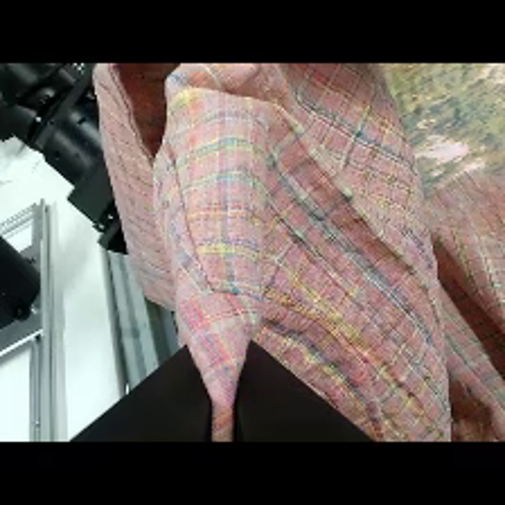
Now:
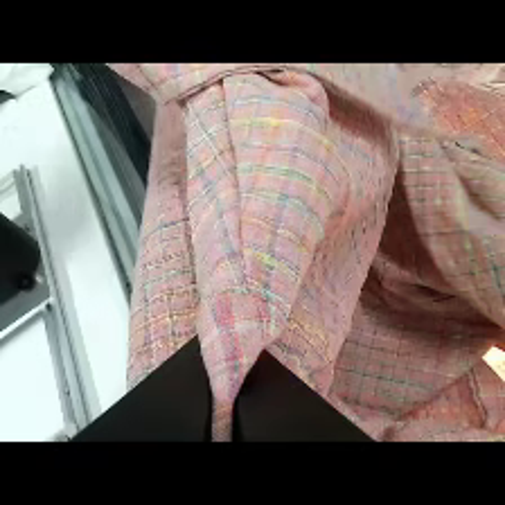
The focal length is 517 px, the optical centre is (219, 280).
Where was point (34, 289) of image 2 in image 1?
[28, 320]
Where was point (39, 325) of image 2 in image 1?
[25, 355]
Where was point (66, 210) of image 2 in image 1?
[73, 248]
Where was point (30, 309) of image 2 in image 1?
[20, 339]
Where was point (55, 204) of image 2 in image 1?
[65, 240]
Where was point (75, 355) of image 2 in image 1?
[52, 389]
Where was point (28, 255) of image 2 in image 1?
[27, 287]
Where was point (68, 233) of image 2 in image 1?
[71, 270]
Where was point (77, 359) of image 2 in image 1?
[53, 394]
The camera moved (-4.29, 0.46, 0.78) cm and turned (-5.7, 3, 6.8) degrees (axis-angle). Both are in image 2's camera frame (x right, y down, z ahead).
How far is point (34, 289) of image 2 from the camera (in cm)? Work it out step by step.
Same point in image 1: (28, 320)
Lens distortion: small
With the camera's turn undone = (28, 320) rotated by (5.7, -3, -6.8) degrees = (1, 293)
Shift in x = 1 - 34 = -33 px
Pixels from centre = 1 - 219 = -218 px
Depth = (focal length * move right - pixels from centre * move ahead) / shift = (517 * (-4.29) - (-218) * 0.78) / (-33) = (-2217.93 - (-170.04)) / (-33) = -2047.89 / (-33) = 62.1 cm
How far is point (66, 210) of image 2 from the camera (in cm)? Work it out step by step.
Same point in image 1: (73, 248)
Lens distortion: small
With the camera's turn undone = (73, 248) rotated by (5.7, -3, -6.8) degrees = (36, 215)
Shift in x = 36 - 66 = -30 px
Pixels from centre = 36 - 219 = -183 px
Depth = (focal length * move right - pixels from centre * move ahead) / shift = (517 * (-4.29) - (-183) * 0.78) / (-30) = (-2217.93 - (-142.74)) / (-30) = -2075.19 / (-30) = 69.2 cm
